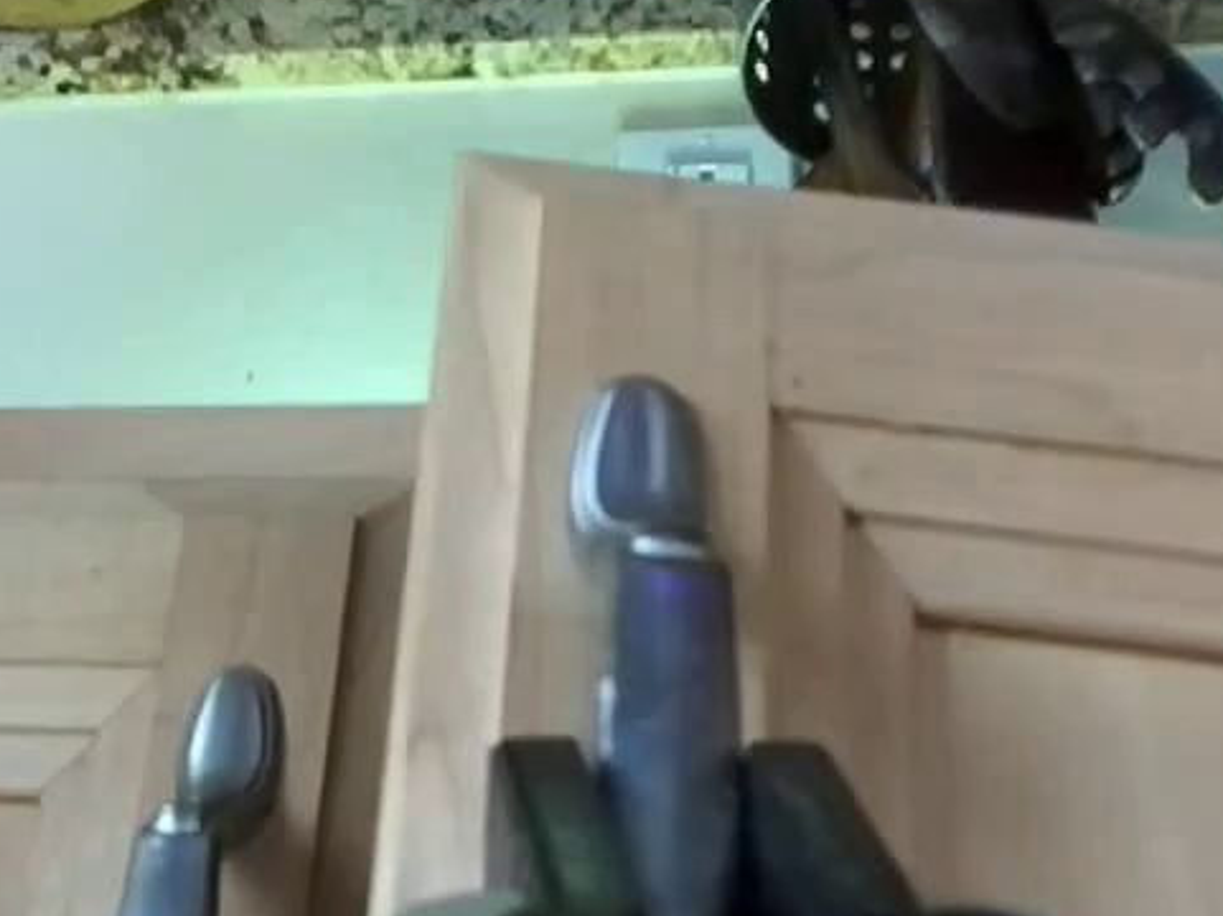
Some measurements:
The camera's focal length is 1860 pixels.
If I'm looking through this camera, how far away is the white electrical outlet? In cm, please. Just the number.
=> 72.2
